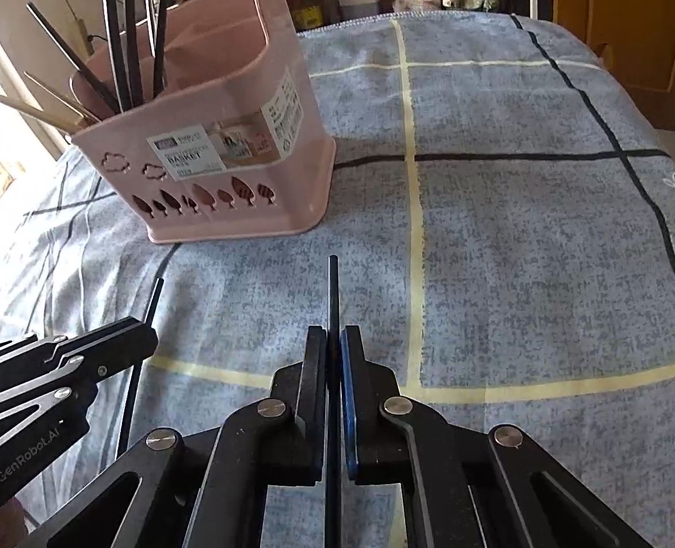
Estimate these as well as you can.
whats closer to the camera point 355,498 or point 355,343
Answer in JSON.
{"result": "point 355,343"}
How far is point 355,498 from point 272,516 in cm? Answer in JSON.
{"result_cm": 4.0}
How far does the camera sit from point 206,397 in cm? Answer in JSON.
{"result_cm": 17.2}
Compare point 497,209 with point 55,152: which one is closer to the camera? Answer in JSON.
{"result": "point 497,209"}
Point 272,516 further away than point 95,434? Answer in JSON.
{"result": false}
